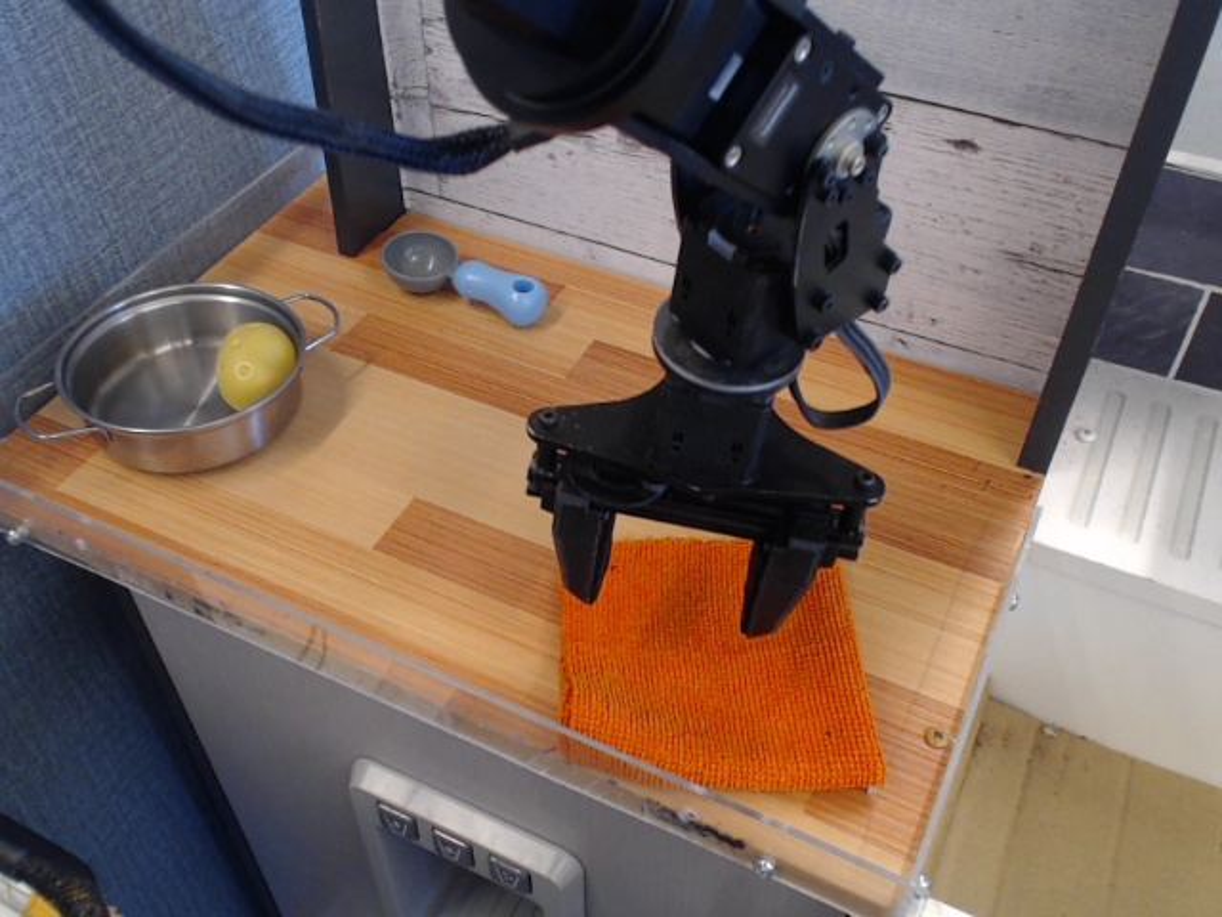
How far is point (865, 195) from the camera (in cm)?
25.6
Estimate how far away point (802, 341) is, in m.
0.280
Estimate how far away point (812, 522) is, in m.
0.336
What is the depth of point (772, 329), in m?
0.283
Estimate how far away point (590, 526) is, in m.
0.341
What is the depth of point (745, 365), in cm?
28.6
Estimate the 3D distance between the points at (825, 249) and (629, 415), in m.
0.096
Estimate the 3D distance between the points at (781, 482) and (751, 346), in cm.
5.7
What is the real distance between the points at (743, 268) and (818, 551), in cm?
10.0
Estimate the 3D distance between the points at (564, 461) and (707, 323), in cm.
7.9
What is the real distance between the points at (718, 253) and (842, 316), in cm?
3.6
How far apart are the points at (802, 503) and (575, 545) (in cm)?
6.9
